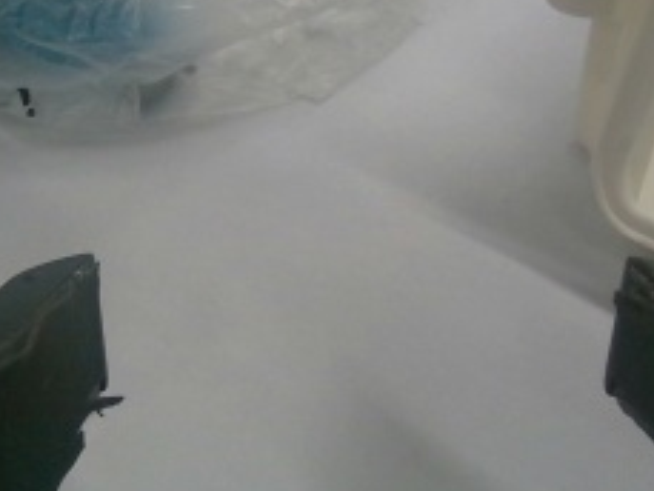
Measured from the camera, the point at [207, 429] is 14.7 centimetres away.
In this image, the depth of the point at [267, 18] is roughly 20.9 centimetres.
When the point at [324, 166] and the point at [424, 346] are compared by camera distance, the farther is the point at [324, 166].
As far as I can tell, the point at [312, 392] is 15.2 centimetres from the camera.
The photo places the point at [149, 301] at a depth of 17.2 centimetres.
